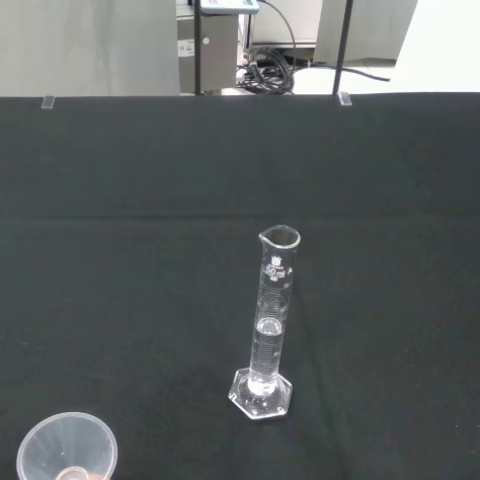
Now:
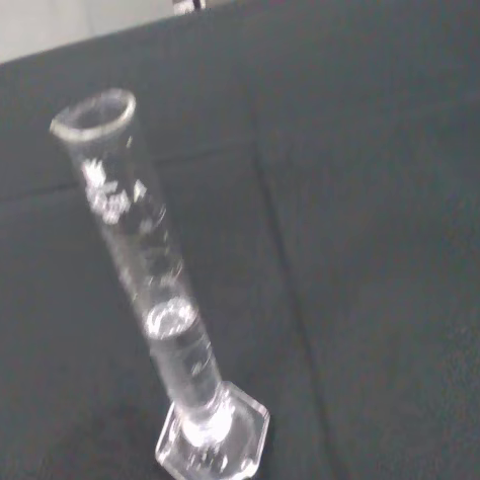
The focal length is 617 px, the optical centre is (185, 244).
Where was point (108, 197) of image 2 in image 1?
[277, 271]
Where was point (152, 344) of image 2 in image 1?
[256, 335]
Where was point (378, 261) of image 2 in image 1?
[354, 310]
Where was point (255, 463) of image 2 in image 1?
[285, 410]
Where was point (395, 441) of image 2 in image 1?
[358, 408]
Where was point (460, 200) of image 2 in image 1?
[403, 282]
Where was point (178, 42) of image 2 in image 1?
[220, 116]
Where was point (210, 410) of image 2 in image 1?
[271, 377]
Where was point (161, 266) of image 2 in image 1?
[283, 303]
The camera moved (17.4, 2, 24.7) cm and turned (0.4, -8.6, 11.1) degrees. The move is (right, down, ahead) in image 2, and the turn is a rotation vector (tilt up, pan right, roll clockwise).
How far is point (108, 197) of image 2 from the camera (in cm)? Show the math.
In image 1: (277, 271)
Lens distortion: small
Corrected for the turn = (277, 271) rotated by (-0.4, 8.6, -11.1) degrees = (378, 248)
Disparity in x = 378 - 108 = 270 px
Pixels from centre = 378 - 185 = 193 px
Depth = (focal length * move right - pixels from centre * move ahead) / disparity = (617 * 17.4 - 193 * 24.7) / 270 = (10735.8 - 4767.1) / 270 = 5968.7 / 270 = 22.1 cm
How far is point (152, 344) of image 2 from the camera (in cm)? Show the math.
In image 1: (256, 335)
Lens distortion: small
Corrected for the turn = (256, 335) rotated by (-0.4, 8.6, -11.1) degrees = (369, 317)
Disparity in x = 369 - 152 = 217 px
Pixels from centre = 369 - 185 = 184 px
Depth = (focal length * move right - pixels from centre * move ahead) / disparity = (617 * 17.4 - 184 * 24.7) / 217 = (10735.8 - 4544.8) / 217 = 6191 / 217 = 28.5 cm
